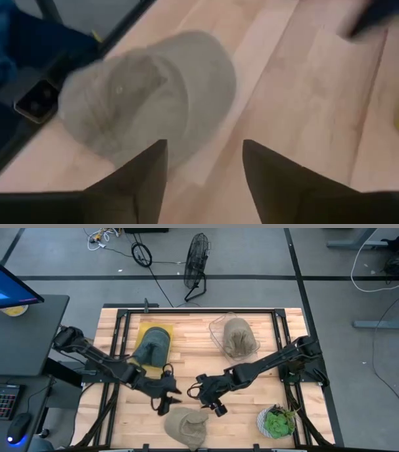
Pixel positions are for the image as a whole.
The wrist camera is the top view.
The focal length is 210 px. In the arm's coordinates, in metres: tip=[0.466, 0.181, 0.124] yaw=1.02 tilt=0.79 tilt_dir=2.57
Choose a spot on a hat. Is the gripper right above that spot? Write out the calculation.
Hat: pixel (198, 91)
Spot straight below the gripper: (193, 180)
Offset right in the picture ≈ 0.003 m
Offset up in the picture ≈ 0.084 m
Picture right, in the arm's axes = (cos(yaw), sin(yaw)) = (cos(1.02), sin(1.02)) = (0.523, 0.852)
Picture up, in the arm's axes = (-sin(yaw), cos(yaw)) = (-0.852, 0.523)
Move = offset right * picture right + offset up * picture up = 0.003 * (0.523, 0.852) + 0.084 * (-0.852, 0.523) = (-0.070, 0.046) m
Goal = tip + move = (0.466, 0.181) + (-0.070, 0.046) = (0.396, 0.227) m
Length of the move = sqrt((-0.070)^2 + 0.046^2) = 0.084 m
Lined up (within 0.02 m)? 0.084 >= 0.02, so no
